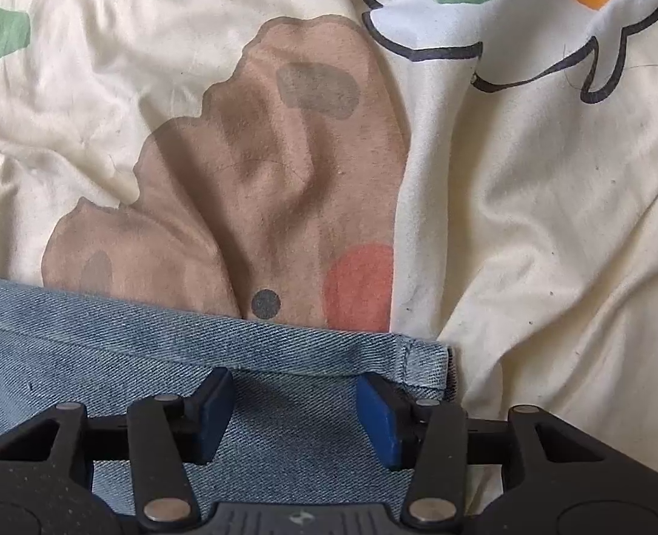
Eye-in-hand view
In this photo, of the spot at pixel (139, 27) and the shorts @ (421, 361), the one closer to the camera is the shorts @ (421, 361).
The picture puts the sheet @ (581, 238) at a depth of 17.7 cm.
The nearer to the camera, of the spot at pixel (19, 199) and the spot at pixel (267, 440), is the spot at pixel (267, 440).
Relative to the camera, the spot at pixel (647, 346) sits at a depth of 17.8 cm.
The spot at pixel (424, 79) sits 17.6 cm from the camera.
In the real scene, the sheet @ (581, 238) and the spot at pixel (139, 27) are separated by 23.4 cm, point to point.
